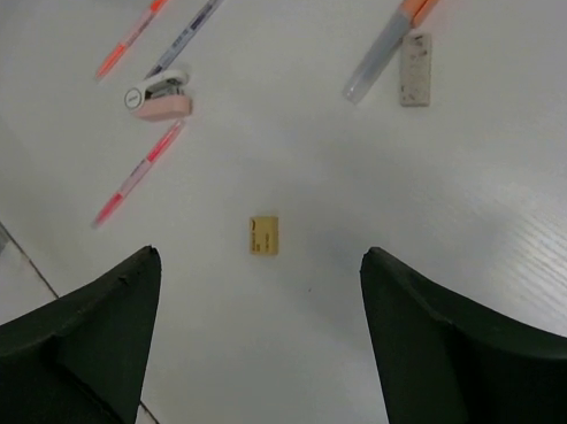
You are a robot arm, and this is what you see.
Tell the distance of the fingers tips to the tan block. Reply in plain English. Distance is 23.3 centimeters.
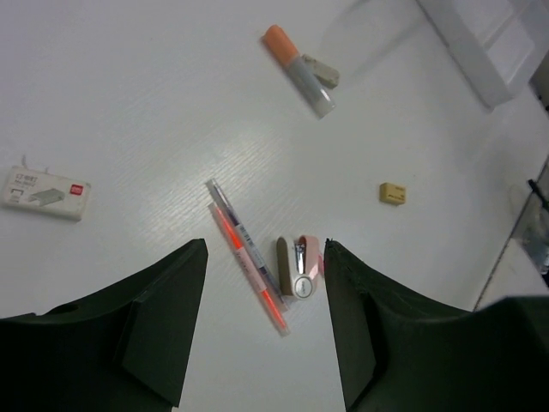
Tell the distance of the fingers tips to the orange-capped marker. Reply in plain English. Distance is 30.2 centimeters.
